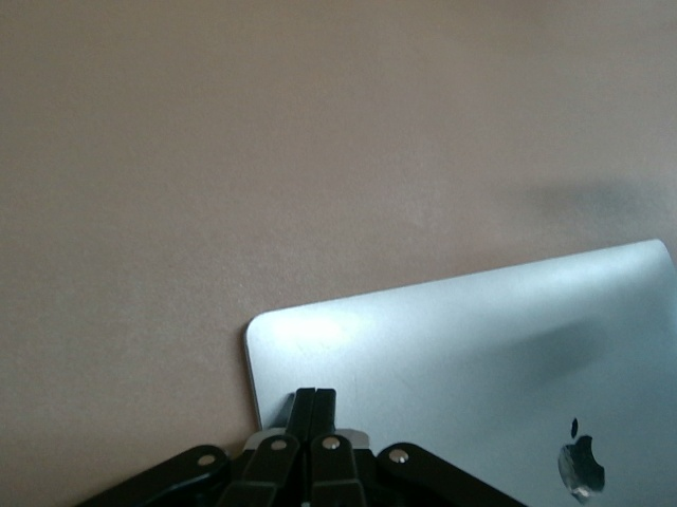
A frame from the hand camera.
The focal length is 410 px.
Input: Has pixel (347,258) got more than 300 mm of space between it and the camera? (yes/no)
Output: no
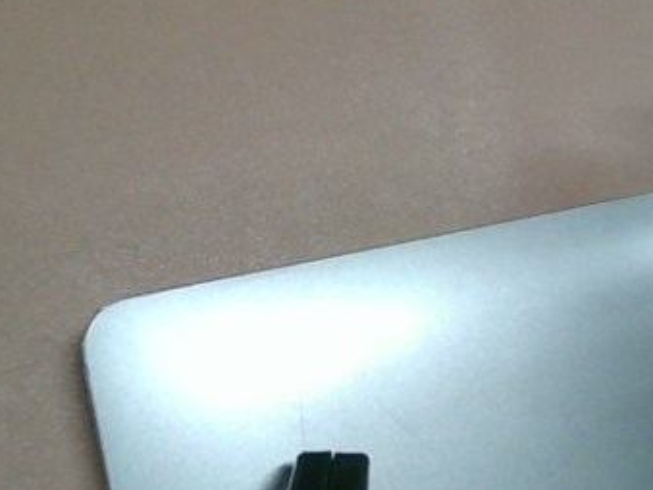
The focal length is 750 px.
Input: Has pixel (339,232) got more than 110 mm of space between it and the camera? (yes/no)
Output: yes
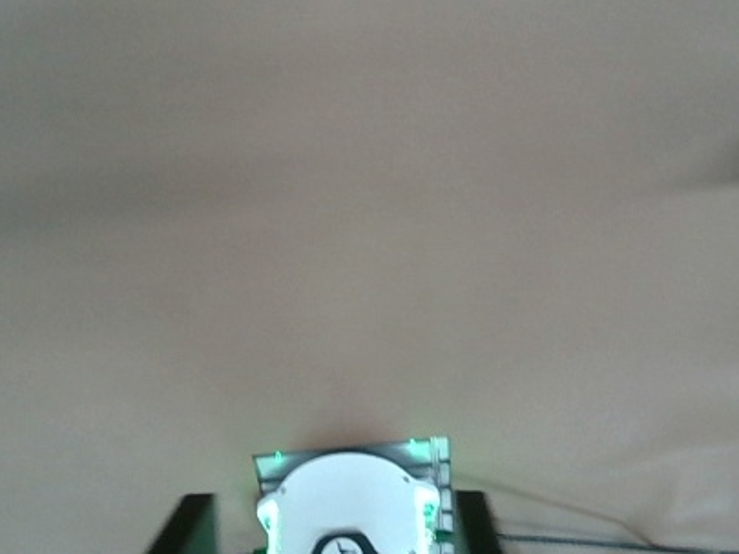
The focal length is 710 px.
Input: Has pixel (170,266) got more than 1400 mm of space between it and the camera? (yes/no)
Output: no
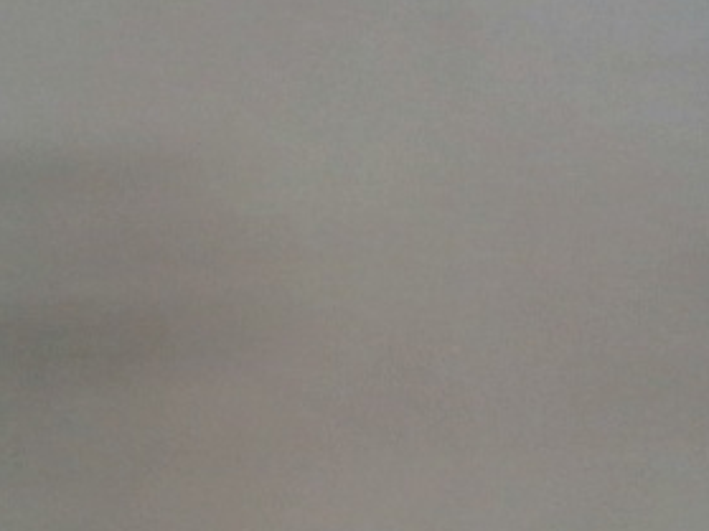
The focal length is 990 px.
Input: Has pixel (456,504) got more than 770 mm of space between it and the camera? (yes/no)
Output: no
